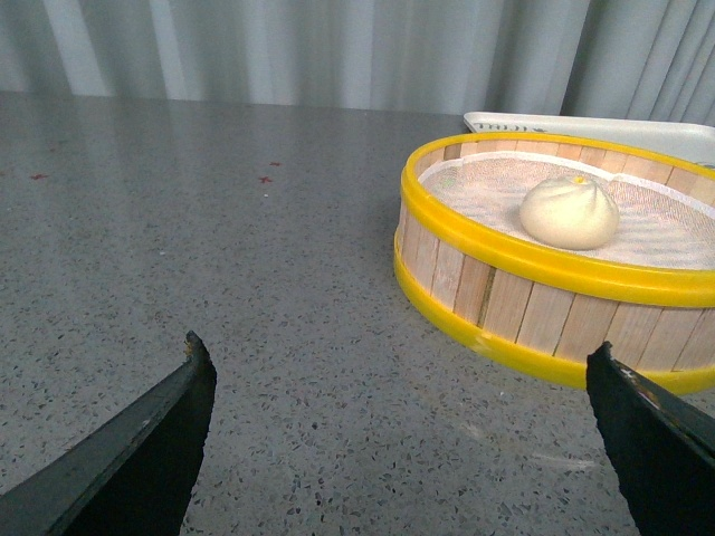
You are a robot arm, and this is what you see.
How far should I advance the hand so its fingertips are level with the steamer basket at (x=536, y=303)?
9.0 centimetres
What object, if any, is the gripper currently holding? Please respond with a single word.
Nothing
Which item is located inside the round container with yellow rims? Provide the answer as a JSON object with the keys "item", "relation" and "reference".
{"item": "bun", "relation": "in", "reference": "round container with yellow rims"}
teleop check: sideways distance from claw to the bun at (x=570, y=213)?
right 11.8 centimetres
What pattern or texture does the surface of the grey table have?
Fine dark speckles
